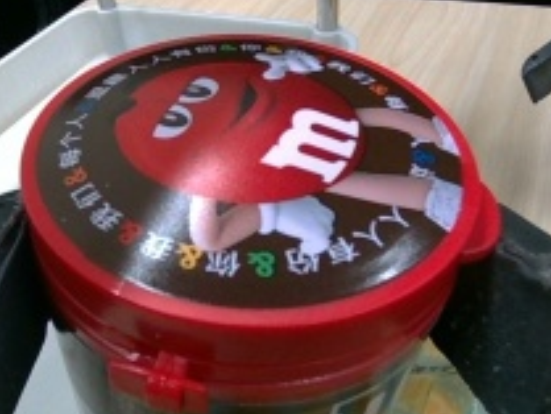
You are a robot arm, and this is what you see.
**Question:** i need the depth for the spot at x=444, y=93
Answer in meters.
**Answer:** It's about 0.418 m away.

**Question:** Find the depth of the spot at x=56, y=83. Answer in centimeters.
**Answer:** That's 38.6 cm.

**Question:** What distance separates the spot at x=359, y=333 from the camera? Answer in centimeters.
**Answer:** Close to 6.7 cm.

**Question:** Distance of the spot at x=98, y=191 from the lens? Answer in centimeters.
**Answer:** 7.3 cm.

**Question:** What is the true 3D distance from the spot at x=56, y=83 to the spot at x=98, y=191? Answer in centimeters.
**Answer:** I'd say 35.1 cm.

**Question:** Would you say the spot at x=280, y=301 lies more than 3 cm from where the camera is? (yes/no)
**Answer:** yes

